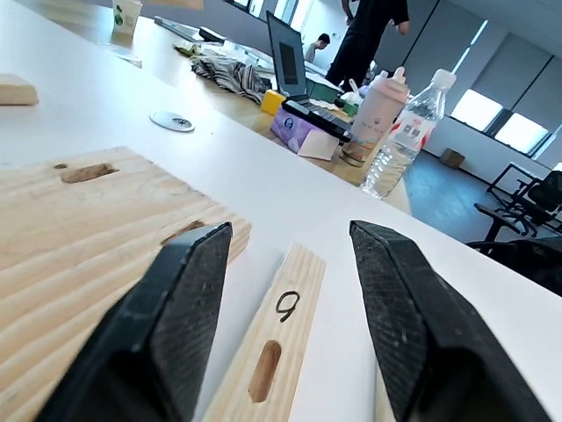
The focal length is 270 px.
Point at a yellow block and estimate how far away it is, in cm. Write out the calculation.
Pixel: (272, 100)
Edges: (267, 111), (276, 93)
Apparent size = √((276 - 267)² + (111 - 93)²) = 20 px
True size ≈ 5.2 cm
Distance = focal length · true size / apparent size = 270 · 5.2 / 20 = 70.2 cm
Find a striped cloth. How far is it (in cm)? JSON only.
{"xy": [234, 76], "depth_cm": 75.7}
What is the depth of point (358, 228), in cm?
9.7
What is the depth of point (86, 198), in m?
0.17
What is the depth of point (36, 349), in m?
0.10
